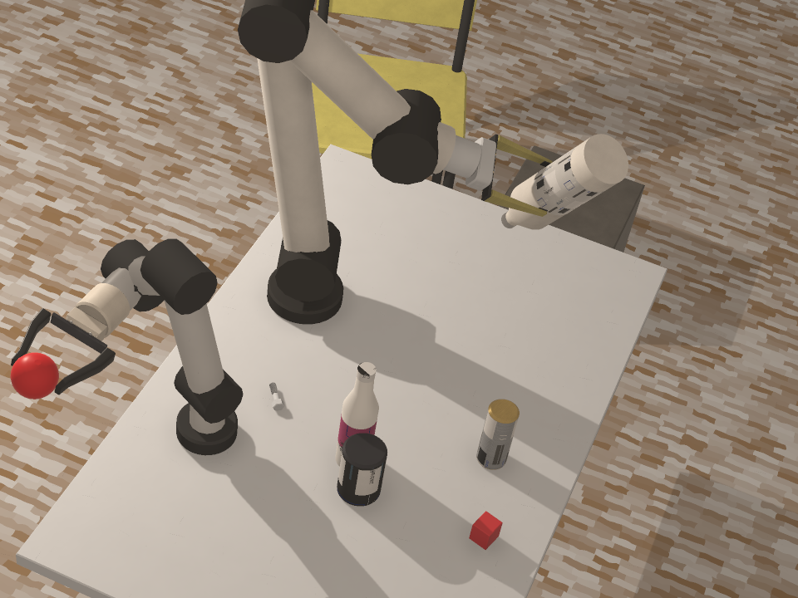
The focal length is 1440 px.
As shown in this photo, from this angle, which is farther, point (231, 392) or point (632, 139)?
point (632, 139)

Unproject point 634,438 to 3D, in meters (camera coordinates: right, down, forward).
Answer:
(0.607, 0.359, 3.716)

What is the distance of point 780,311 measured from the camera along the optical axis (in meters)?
4.115

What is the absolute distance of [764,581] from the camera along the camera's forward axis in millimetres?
3447

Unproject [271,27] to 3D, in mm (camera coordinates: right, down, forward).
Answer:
(-197, -419, 2230)

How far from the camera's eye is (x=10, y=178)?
13.505ft

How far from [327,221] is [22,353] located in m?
0.699

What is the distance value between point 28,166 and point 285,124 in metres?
1.986

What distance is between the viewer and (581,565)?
3417mm

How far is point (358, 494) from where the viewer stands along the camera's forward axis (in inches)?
93.56

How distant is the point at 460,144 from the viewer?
7.865 ft

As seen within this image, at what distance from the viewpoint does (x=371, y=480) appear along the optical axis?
2.354m

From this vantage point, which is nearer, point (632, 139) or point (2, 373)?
point (2, 373)

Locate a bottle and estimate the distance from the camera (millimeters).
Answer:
[569,182], 2392 millimeters

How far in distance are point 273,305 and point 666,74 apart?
258.2 cm

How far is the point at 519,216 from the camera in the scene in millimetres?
2530

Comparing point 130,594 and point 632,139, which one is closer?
point 130,594

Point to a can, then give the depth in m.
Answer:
[497,433], 2.420 m

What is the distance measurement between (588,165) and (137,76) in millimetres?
2490
